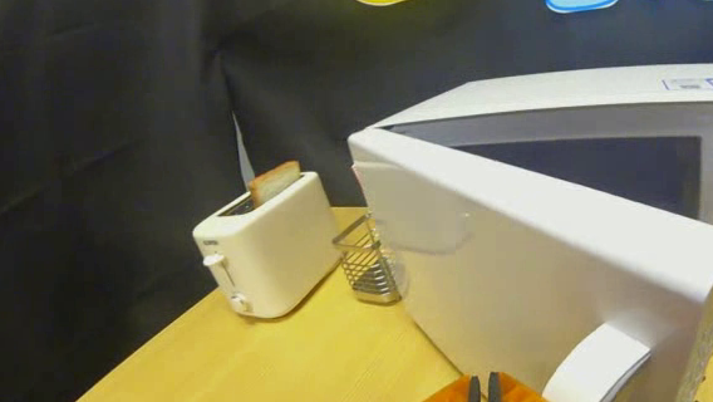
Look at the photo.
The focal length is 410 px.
Q: Is distance camera to the curved handle at (595, 371) smaller than 20 centimetres?
A: yes
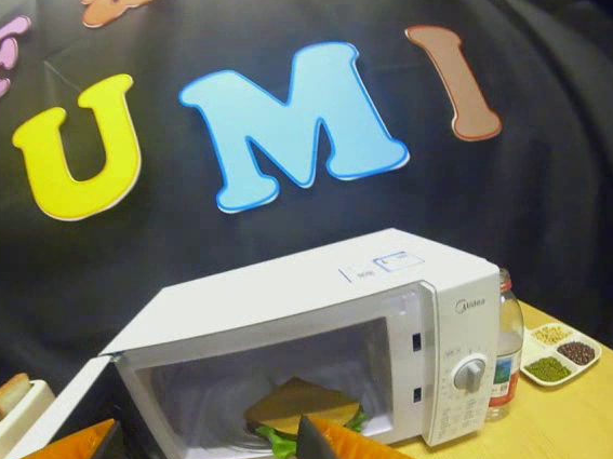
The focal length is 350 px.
Q: Is distance camera to the bottle at (506, 342) smaller than 80 centimetres?
A: yes
